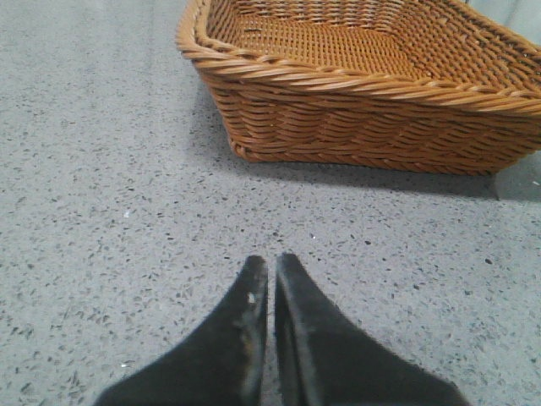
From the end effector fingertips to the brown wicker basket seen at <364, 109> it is 11.7 cm.
